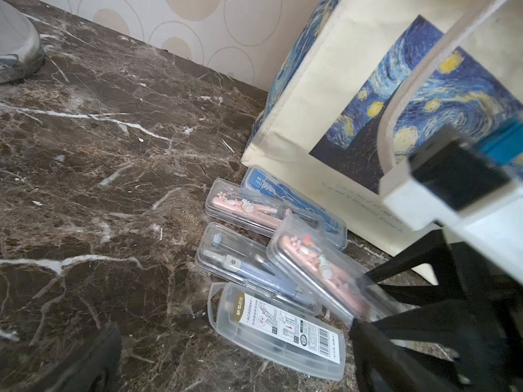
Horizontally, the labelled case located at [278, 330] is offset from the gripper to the right.
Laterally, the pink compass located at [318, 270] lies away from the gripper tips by 6.7 centimetres right.
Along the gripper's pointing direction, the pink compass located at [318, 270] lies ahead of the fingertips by 8.1 centimetres.
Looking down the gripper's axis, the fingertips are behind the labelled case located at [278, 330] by 7.0 centimetres.
